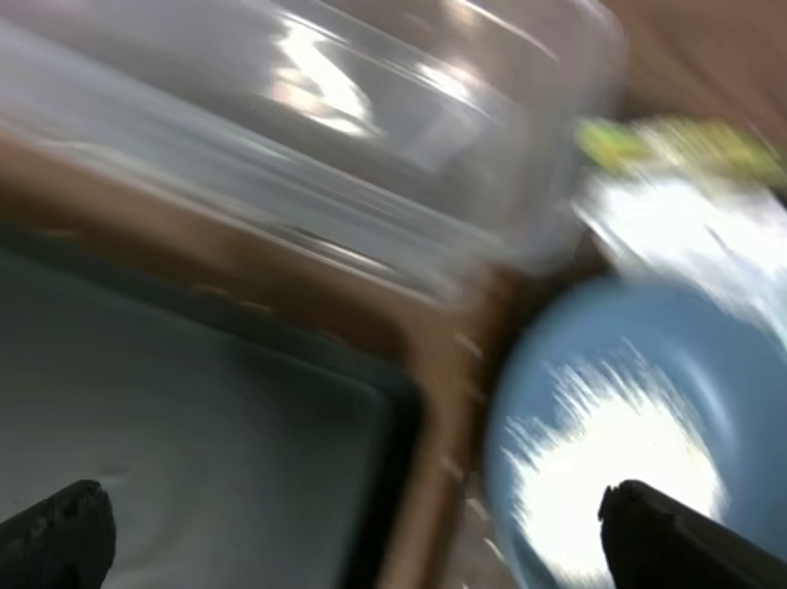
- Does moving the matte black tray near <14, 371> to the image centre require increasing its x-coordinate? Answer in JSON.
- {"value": "yes"}
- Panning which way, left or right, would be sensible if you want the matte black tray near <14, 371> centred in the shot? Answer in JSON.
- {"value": "left"}
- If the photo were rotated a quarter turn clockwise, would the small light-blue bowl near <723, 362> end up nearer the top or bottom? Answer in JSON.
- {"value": "bottom"}
